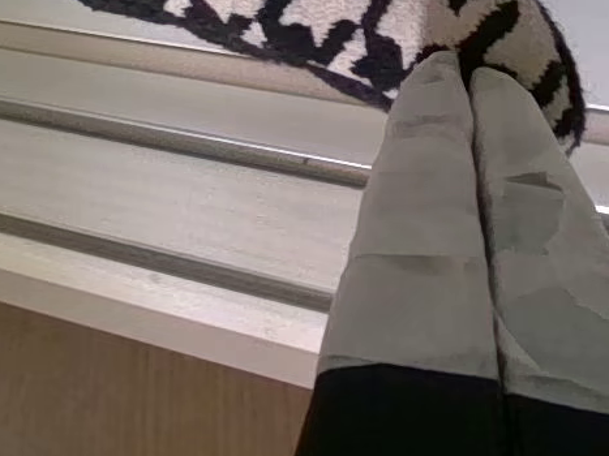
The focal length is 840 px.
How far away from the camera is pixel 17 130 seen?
1.042ft

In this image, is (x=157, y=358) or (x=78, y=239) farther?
(x=157, y=358)

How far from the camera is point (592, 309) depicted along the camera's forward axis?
9.1cm

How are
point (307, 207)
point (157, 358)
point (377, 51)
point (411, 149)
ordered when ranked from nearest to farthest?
point (411, 149) → point (377, 51) → point (307, 207) → point (157, 358)

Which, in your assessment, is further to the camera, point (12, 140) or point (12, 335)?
point (12, 335)

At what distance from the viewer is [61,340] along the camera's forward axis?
0.412 meters

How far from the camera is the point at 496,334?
88 millimetres

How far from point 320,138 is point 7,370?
0.769 feet

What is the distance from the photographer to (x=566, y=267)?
0.097m

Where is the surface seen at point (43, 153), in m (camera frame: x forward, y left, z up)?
(0.314, 0.093, 0.028)

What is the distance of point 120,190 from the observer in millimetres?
303

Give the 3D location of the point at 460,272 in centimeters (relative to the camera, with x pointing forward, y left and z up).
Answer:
(9.5, -1.8, -0.5)

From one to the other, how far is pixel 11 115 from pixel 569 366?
277 millimetres

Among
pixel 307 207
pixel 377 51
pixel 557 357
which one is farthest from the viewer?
pixel 307 207

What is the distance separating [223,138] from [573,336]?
0.208 meters

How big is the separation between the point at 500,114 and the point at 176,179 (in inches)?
7.39

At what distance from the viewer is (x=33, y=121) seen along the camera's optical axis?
0.315 meters

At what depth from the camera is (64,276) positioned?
0.319 metres

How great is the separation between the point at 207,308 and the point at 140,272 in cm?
2.9

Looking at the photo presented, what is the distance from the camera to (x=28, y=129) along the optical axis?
315 millimetres

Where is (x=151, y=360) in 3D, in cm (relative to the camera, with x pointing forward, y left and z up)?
(39.3, 6.7, -5.8)
